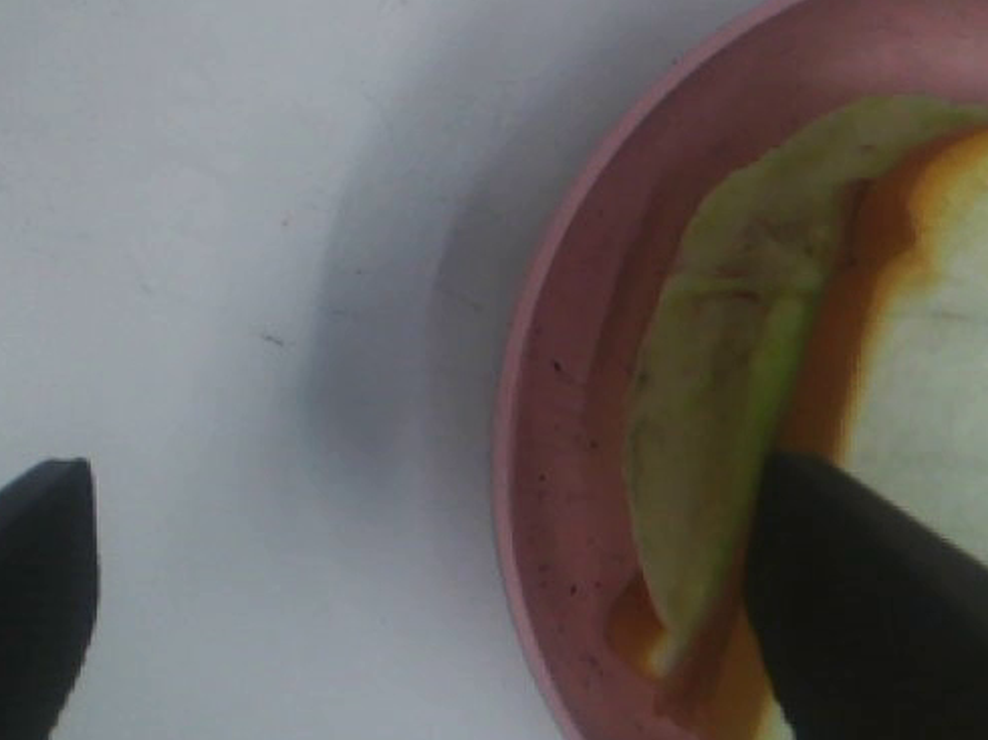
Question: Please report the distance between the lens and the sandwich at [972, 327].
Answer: 18.9 centimeters.

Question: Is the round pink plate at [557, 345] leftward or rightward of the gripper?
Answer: Right.

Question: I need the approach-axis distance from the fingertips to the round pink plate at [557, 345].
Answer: 9.9 centimeters.

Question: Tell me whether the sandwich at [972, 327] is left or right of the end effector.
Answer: Right.

